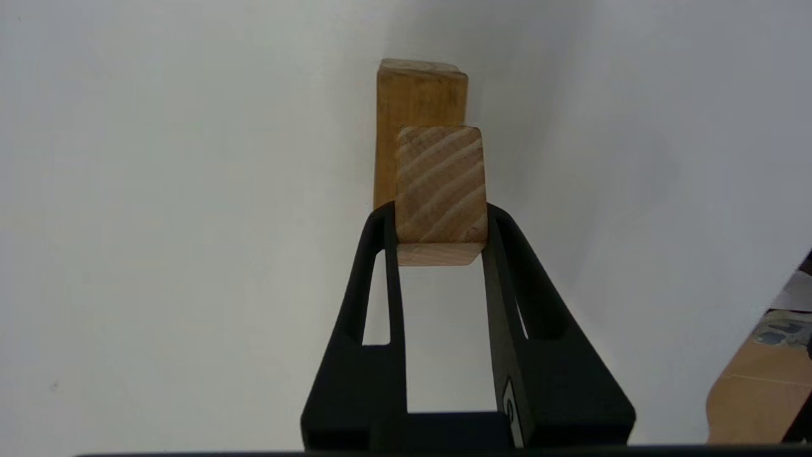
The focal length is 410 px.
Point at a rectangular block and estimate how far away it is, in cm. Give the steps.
Position in the image: (441, 190)
Edge pixels: (395, 196), (485, 195)
Apparent size = √((485 − 395)² + (196 − 195)²) = 90 px
Real size ≈ 2.5 cm
Depth = focal length × real size / apparent size = 410 × 2.5 / 90 = 11.4 cm
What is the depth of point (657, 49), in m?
0.163
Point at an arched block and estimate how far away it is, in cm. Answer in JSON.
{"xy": [418, 95], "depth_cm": 12.7}
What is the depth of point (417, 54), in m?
0.167
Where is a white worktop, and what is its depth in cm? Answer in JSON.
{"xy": [158, 223], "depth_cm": 20.9}
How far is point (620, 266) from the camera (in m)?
0.213
